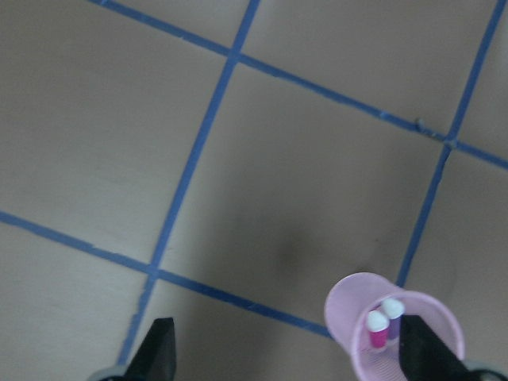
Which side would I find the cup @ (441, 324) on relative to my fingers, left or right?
Right.

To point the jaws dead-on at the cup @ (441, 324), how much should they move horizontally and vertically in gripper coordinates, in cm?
Right: 13 cm and down: 6 cm.

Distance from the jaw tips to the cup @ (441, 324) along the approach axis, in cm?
12 cm.

